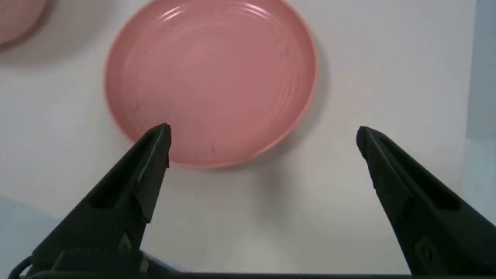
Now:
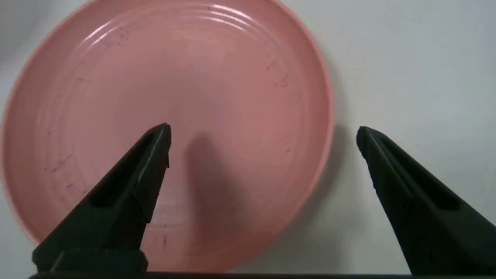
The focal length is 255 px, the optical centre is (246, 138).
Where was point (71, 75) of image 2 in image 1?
[139, 50]
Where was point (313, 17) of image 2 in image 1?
[305, 10]
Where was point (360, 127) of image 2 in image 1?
on the gripper
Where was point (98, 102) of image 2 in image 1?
[158, 68]
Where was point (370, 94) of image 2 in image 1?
[343, 61]
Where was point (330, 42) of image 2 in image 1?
[316, 27]
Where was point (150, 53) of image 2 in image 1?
[192, 35]
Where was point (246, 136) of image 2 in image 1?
[261, 87]
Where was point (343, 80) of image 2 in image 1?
[325, 52]
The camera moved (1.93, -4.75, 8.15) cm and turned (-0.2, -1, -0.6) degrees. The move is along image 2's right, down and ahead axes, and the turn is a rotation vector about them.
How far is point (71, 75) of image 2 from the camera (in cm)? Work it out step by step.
Same point in image 1: (139, 50)
Lens distortion: small
With the camera's turn undone = (139, 50) rotated by (0.2, 1, 0.6) degrees = (145, 49)
Shift in x = 145 − 71 = 74 px
Pixels from centre = 145 − 246 = -101 px
Depth = (focal length × move right − pixels from centre × move ahead) ÷ shift = (255 × 1.93 − (-101) × 8.15) ÷ 74 = (492.15 − (-823.15)) ÷ 74 = 1315.3 ÷ 74 = 17.8 cm
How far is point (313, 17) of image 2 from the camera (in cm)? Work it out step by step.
Same point in image 1: (305, 10)
Lens distortion: small
With the camera's turn undone = (305, 10) rotated by (0.2, 1, 0.6) degrees = (311, 9)
Shift in y = 9 − 17 = -8 px, too small to triangulate
Depth ≈ 19.3 cm
